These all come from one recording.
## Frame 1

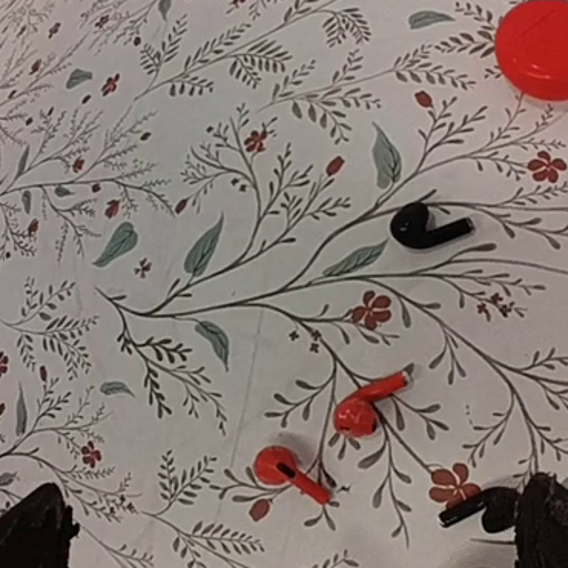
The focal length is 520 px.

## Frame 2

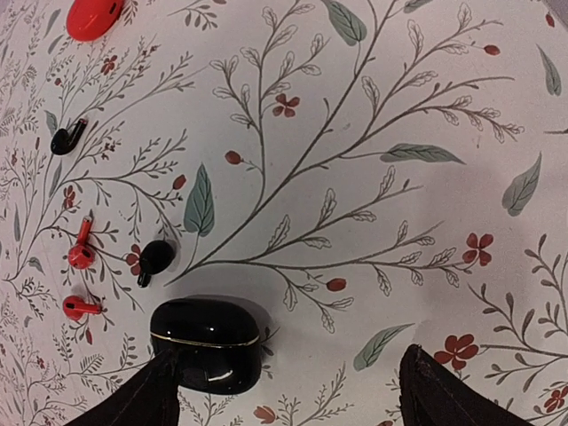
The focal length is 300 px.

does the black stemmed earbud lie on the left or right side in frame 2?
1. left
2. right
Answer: 1
